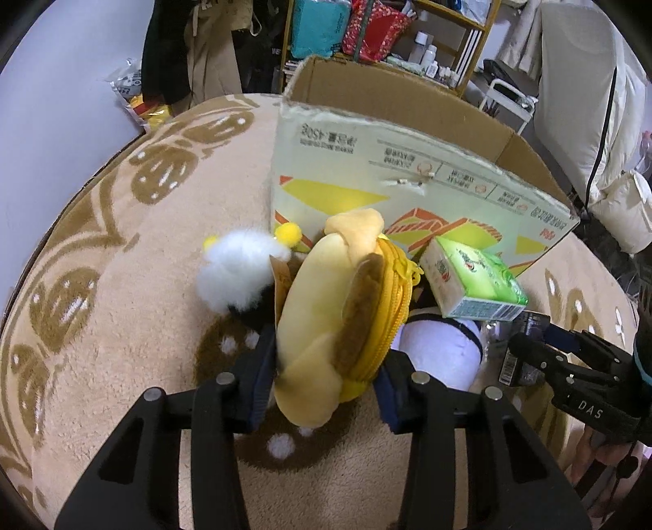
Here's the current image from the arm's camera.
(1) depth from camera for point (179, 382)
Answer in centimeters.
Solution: About 12.9 centimeters.
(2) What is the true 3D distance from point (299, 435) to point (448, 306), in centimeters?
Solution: About 11.9 centimeters.
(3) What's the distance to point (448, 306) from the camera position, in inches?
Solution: About 5.2 inches.
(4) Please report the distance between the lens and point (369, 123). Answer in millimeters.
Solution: About 94 millimeters.
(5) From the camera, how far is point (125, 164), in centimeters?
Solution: About 22.6 centimeters.
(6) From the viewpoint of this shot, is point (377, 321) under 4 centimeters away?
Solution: Nope.
